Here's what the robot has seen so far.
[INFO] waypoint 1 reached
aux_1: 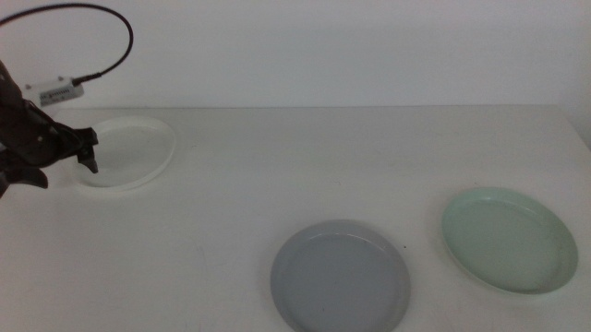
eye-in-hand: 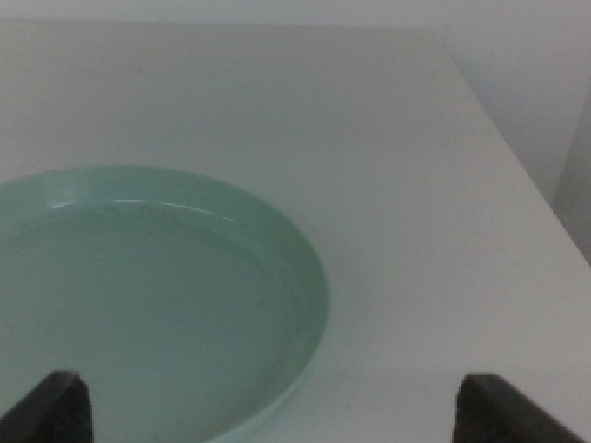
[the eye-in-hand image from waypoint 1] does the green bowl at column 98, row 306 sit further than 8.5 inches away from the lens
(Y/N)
Y.
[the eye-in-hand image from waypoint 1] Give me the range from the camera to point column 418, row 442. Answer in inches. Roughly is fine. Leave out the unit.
11
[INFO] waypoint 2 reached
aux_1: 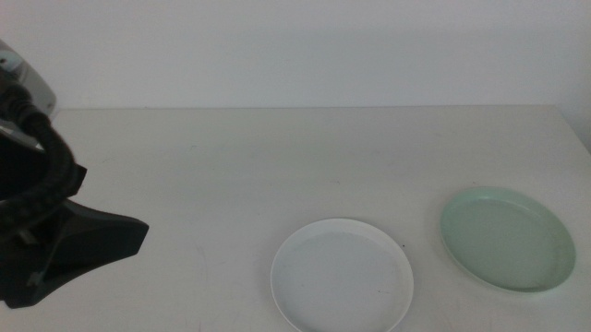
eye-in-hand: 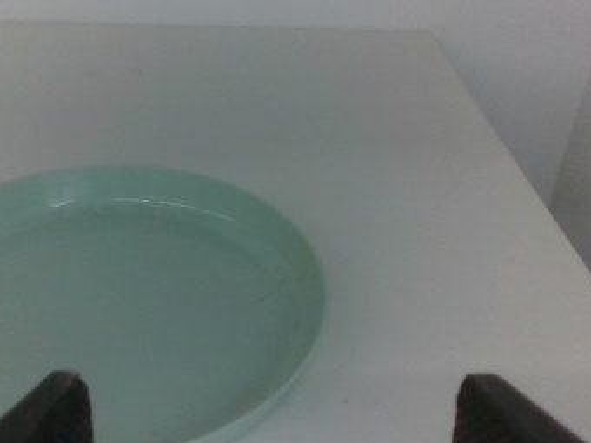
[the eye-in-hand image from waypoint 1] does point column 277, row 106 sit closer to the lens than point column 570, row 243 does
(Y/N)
N.
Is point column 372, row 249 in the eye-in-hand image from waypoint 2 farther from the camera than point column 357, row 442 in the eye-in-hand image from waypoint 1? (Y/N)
Y.
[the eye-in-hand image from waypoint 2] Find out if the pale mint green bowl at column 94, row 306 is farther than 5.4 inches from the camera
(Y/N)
Y.
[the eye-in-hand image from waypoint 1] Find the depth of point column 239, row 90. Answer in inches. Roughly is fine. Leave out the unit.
21
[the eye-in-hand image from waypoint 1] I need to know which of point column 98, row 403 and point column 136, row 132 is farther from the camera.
point column 136, row 132
